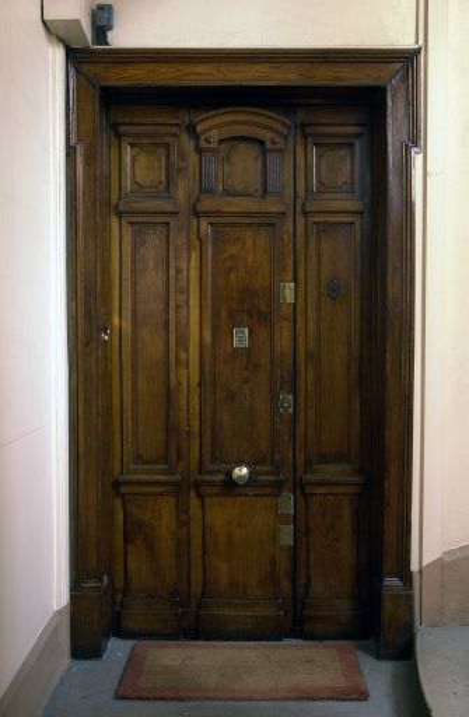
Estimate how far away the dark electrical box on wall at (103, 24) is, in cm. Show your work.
Endpoints: (102, 3), (102, 46)
True size ≈ 18.2 cm
Size in the image = 46 - 3 = 43 px
Focal length ≈ 840 px
Depth = focal length × true size / size in the image = 840 × 18.2 / 43 = 355.5 cm
